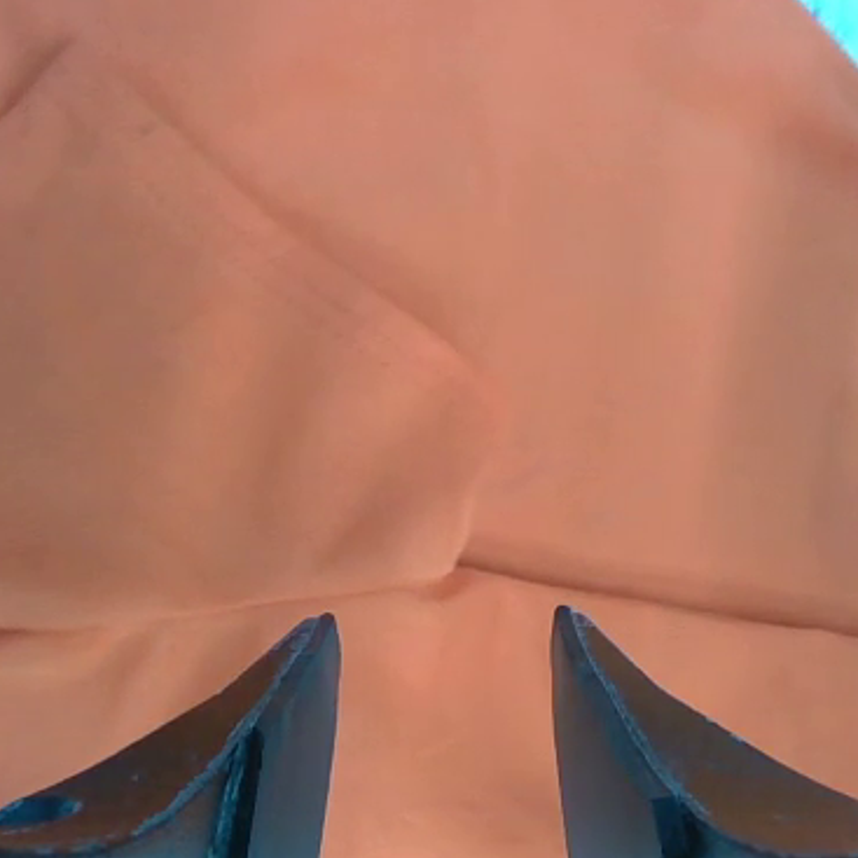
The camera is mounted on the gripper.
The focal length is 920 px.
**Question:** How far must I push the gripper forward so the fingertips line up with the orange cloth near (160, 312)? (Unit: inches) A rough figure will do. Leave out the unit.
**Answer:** 4

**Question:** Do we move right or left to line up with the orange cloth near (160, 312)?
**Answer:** left

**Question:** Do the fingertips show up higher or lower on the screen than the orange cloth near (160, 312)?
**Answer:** lower

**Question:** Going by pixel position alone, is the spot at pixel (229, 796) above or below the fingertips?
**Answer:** below

